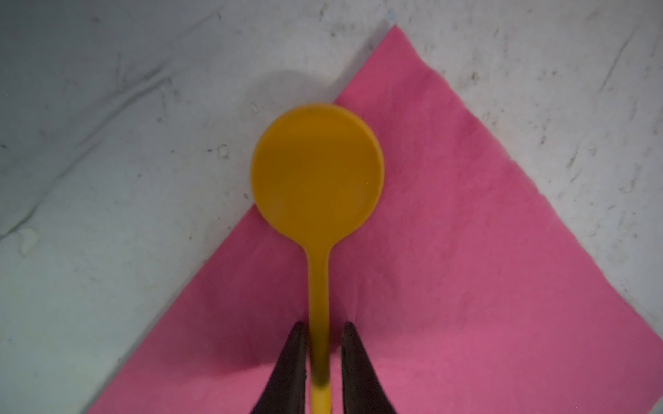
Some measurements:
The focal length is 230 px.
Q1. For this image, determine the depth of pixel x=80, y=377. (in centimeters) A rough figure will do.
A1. 10

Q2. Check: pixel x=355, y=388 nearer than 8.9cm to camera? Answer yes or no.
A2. yes

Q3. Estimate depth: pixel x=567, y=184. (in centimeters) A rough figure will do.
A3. 9

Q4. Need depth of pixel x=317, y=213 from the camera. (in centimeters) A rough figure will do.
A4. 8

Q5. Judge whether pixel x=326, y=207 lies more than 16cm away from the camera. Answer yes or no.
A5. no

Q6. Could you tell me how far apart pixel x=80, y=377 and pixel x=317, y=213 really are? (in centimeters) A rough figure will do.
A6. 12

